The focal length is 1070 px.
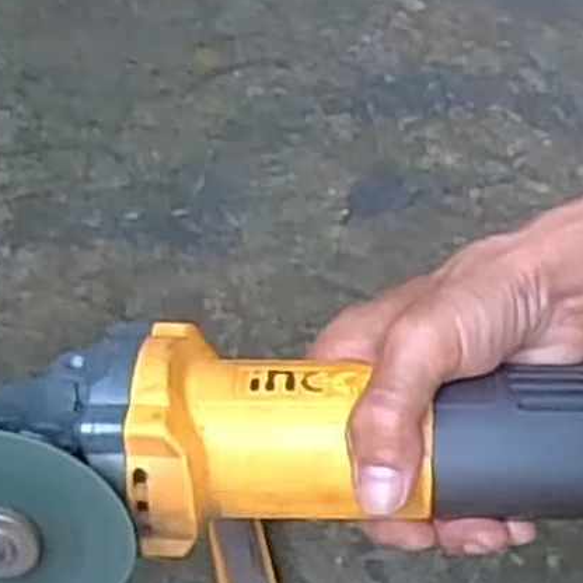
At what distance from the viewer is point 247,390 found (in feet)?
1.25

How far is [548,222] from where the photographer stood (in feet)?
1.27

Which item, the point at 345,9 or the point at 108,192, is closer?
the point at 108,192

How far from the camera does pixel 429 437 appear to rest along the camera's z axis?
36.7cm

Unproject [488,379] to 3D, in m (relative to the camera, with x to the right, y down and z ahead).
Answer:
(0.070, 0.031, 0.379)

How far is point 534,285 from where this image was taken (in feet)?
1.25

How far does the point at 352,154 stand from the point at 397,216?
6.2cm

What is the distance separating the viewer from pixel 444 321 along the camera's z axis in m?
0.37

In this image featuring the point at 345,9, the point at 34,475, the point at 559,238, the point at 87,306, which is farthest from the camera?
the point at 345,9

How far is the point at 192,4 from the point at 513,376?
0.50 meters

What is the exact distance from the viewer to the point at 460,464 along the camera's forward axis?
37.2cm

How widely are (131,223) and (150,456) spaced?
0.31 meters

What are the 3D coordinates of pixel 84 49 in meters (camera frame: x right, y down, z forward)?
(-0.147, -0.172, 0.765)

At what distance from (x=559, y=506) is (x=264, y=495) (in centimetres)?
10.5

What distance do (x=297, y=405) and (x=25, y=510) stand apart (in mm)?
98

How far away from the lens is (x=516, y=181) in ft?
2.23

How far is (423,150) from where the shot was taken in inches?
27.33

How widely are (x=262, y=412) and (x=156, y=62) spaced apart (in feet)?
1.43

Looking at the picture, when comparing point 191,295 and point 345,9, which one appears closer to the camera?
point 191,295

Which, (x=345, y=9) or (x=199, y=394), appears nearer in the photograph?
(x=199, y=394)

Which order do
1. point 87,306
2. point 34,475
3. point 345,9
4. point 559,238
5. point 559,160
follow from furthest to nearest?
point 345,9 > point 559,160 > point 87,306 > point 559,238 > point 34,475

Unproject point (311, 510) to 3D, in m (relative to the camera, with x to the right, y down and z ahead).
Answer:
(0.007, 0.078, 0.384)

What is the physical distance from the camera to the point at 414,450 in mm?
354
